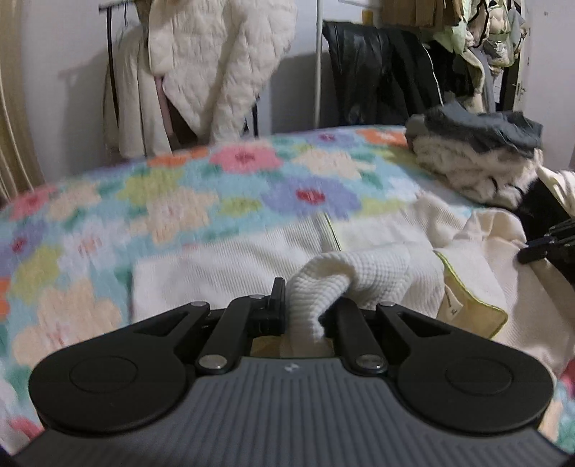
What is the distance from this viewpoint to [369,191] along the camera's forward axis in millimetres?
468

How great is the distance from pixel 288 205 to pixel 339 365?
0.364m

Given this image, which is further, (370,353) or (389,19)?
(389,19)

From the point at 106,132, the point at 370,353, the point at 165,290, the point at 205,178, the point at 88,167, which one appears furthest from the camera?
the point at 88,167

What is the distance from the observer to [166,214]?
401 mm

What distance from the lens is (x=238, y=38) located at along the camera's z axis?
67.0 centimetres

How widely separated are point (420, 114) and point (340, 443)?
1.259 metres

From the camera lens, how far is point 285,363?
6.1 cm

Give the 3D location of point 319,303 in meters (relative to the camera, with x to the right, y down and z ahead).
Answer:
(0.011, 0.031, 0.102)

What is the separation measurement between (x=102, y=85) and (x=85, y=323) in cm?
114.9

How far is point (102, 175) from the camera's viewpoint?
1.761ft

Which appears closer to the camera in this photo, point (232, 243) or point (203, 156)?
point (232, 243)

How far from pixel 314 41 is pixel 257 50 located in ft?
1.935

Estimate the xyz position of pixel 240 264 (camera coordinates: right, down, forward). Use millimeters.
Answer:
(-57, 46, 303)

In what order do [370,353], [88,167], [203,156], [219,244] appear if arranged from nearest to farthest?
1. [370,353]
2. [219,244]
3. [203,156]
4. [88,167]

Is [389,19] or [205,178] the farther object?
[389,19]

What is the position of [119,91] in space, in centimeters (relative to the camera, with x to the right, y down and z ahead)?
(-57.3, -44.4, 68.3)

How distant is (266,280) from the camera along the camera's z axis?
27.9 centimetres

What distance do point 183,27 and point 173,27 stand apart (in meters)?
0.035

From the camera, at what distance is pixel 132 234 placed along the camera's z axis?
362 millimetres

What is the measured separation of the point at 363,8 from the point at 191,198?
4.536 ft

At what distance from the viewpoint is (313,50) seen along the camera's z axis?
3.674ft

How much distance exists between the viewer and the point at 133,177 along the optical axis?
516 mm
